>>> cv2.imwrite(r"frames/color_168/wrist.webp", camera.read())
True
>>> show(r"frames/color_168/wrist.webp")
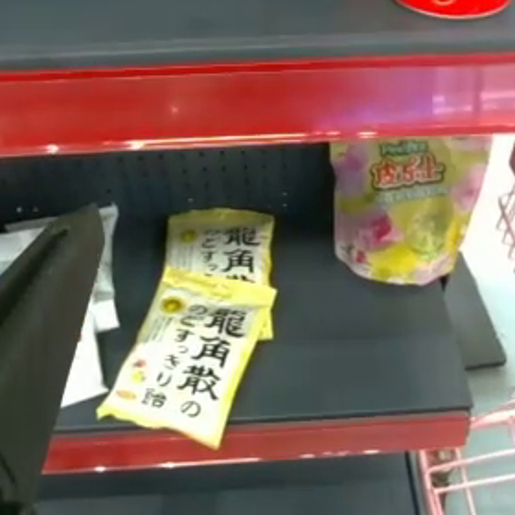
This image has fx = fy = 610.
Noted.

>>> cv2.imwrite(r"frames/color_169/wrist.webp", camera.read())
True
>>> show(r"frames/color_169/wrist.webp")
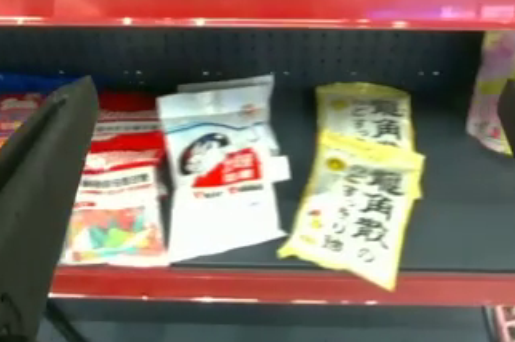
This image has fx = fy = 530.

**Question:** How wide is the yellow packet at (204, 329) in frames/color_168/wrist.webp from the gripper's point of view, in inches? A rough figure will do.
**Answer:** My estimate is 5 inches.

